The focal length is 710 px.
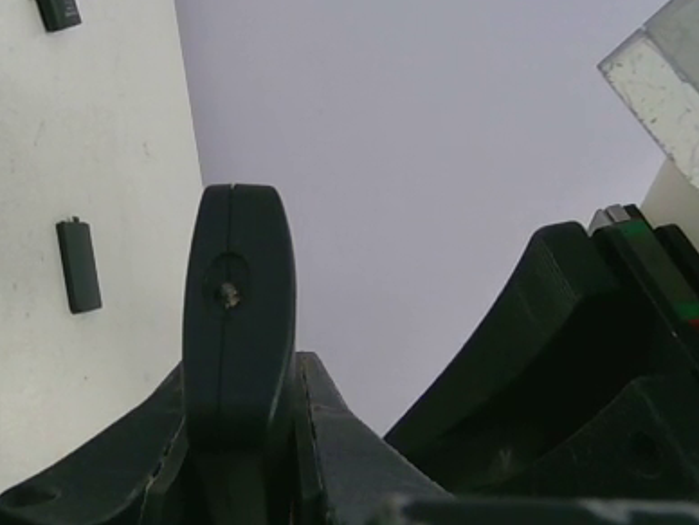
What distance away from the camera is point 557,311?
0.15 meters

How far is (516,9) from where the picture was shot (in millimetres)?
796

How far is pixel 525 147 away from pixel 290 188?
0.26m

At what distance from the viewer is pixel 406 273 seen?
0.81m

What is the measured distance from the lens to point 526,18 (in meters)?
0.80

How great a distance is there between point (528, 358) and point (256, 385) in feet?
0.32

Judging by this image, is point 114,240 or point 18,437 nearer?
point 18,437

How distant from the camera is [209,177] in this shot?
32.22 inches

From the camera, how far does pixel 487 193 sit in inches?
31.46

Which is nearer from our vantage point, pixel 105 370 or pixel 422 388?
pixel 105 370

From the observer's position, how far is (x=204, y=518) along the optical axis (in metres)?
0.10

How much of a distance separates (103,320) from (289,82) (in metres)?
0.44

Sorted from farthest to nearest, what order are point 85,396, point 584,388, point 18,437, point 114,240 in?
point 114,240, point 85,396, point 18,437, point 584,388

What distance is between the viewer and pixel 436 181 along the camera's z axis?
31.59 inches

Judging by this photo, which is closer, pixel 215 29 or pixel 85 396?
pixel 85 396

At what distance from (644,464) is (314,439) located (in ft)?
0.24

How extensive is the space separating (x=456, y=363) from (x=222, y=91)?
69.6 centimetres

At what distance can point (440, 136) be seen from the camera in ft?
2.63

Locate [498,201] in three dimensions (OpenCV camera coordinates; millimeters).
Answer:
(161, -67, 798)

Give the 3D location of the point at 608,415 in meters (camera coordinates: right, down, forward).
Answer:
(0.050, 0.030, 0.142)

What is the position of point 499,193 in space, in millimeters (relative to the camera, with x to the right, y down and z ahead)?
(163, -75, 798)

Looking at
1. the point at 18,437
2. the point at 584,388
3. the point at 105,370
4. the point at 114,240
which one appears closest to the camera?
the point at 584,388
